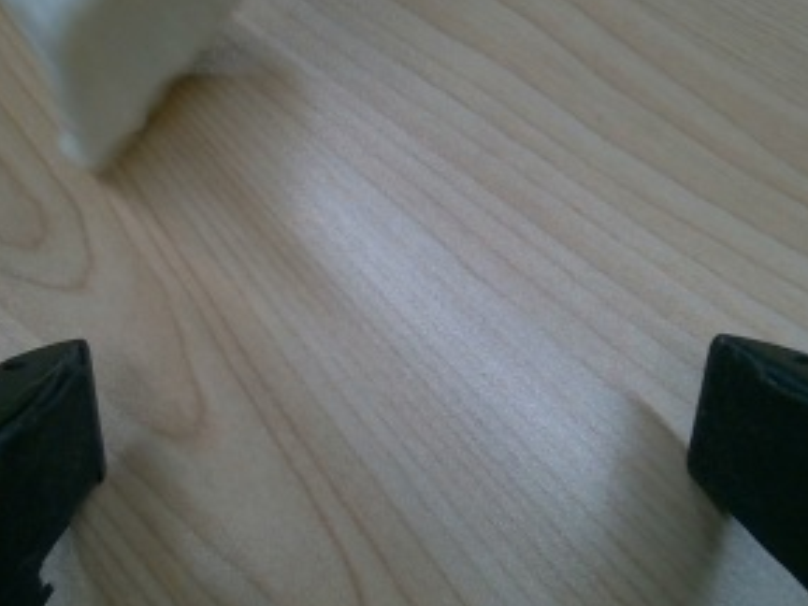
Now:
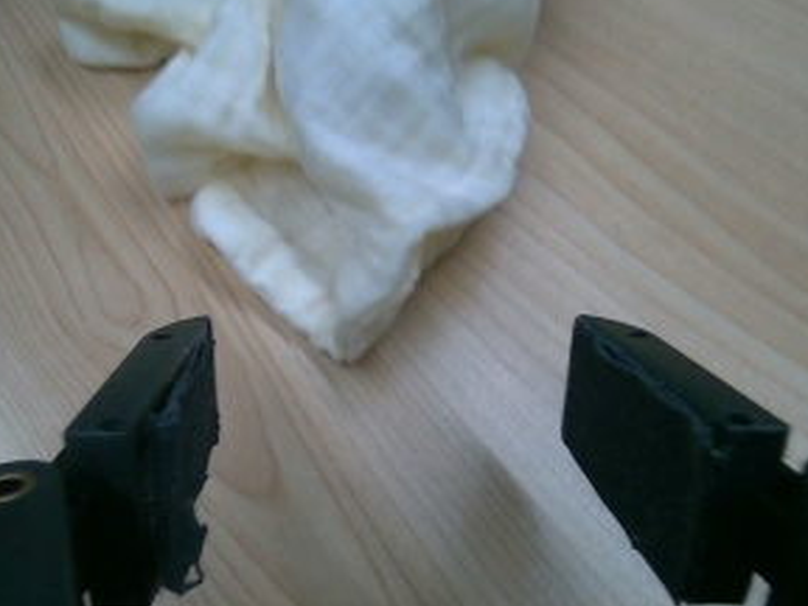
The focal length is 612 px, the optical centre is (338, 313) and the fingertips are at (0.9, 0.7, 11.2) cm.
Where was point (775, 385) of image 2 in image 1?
[786, 283]
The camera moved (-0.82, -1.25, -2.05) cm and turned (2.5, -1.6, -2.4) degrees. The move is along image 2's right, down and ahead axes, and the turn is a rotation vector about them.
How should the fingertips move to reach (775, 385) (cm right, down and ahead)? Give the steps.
Match in image 1: (786, 283)
Lens distortion: small
Corrected for the turn = (786, 283) rotated by (-2.5, 1.6, 2.4) degrees = (813, 329)
Shift in y = 329 - 385 = -56 px
Pixels from centre = 329 - 313 = 16 px
Depth = (focal length × move down - pixels from centre × move ahead) / shift = (612 × (-1.25) - 16 × (-2.05)) / (-56) = (-765 - (-32.8)) / (-56) = -732.2 / (-56) = 13.1 cm
Right of the camera ≈ 9.5 cm
Down from the camera ≈ 1.6 cm
Offset = (right, down, depth) - fingertips = (9.5, 1.6, 13.1) - (0.9, 0.7, 11.2) = (8.6, 0.9, 1.9) cm
Is that point where the fingertips would close? no
